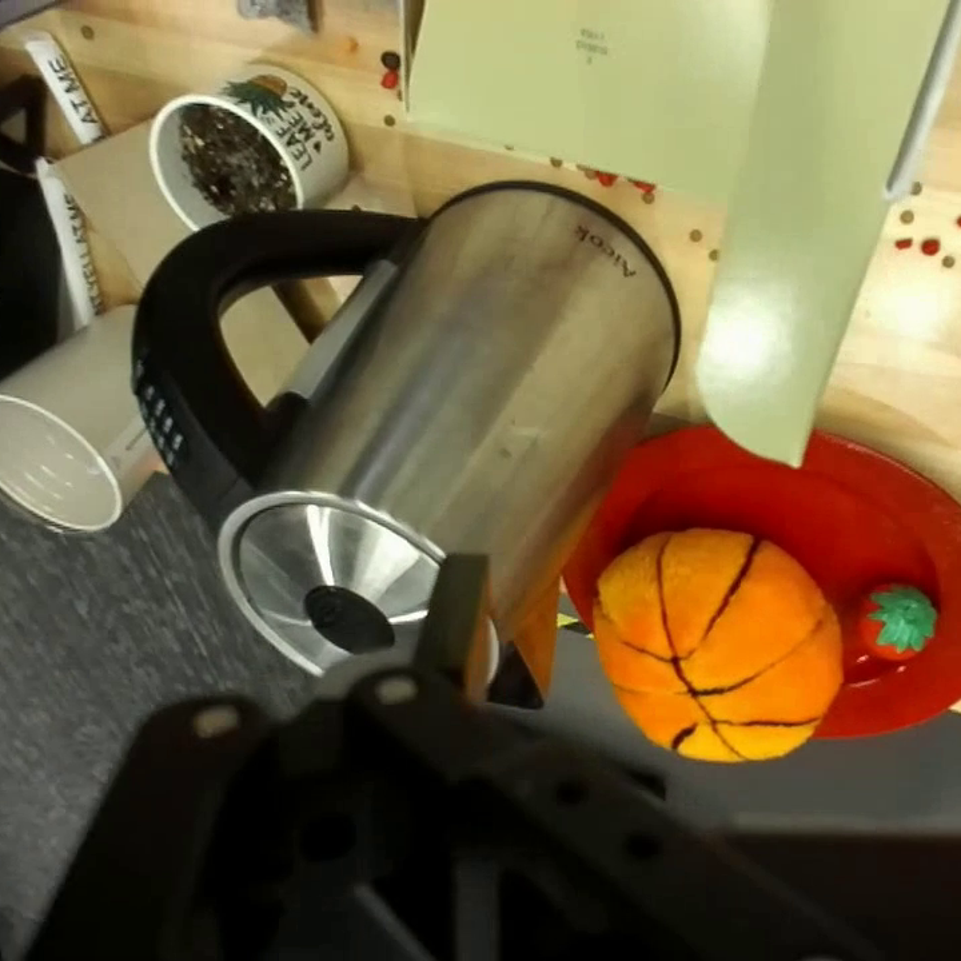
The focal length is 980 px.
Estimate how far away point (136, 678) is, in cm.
293.2
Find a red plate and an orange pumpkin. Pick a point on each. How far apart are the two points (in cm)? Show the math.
Red plate: at (925, 535), depth ≈ 52.6 cm
Orange pumpkin: at (720, 649), depth ≈ 52.0 cm
Offset across the image ≈ 12.6 cm
Depth offset = 52.6 − 52.0 = 0.6 cm
Straight-line distance = √(offset across the image² + depth offset²) = √(12.6² + 0.6²) = 12.6 cm
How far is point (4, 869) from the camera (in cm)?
446.0
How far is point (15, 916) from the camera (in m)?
4.639
